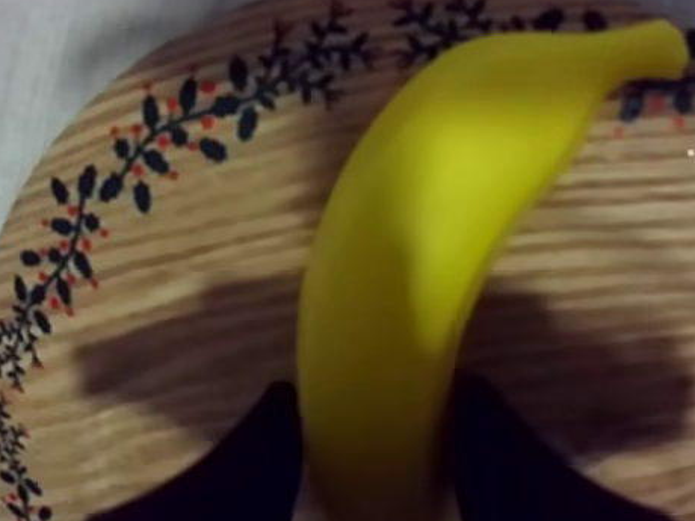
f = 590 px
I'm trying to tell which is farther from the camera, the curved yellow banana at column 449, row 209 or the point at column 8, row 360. The point at column 8, row 360.
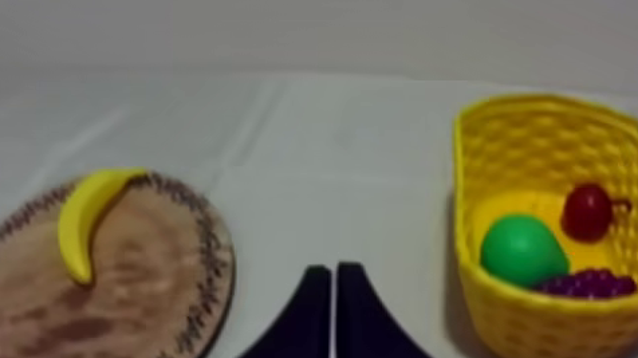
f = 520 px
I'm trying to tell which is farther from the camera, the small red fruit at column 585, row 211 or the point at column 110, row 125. The point at column 110, row 125.
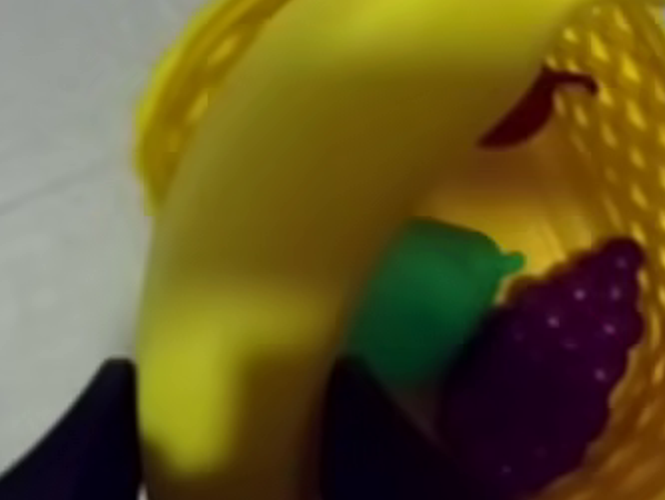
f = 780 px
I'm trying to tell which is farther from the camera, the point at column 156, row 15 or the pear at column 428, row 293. The point at column 156, row 15.
